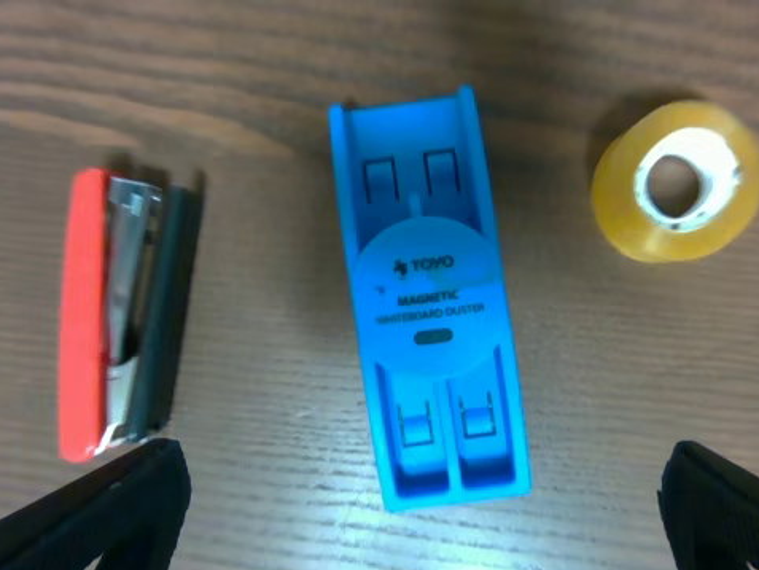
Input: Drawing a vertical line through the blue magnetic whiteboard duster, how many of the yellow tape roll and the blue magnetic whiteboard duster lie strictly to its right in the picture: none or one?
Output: one
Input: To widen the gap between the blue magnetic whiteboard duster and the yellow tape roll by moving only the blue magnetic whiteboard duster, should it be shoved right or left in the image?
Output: left
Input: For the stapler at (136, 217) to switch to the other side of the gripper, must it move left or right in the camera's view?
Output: right
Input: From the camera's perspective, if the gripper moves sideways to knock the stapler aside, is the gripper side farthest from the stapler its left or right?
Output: right
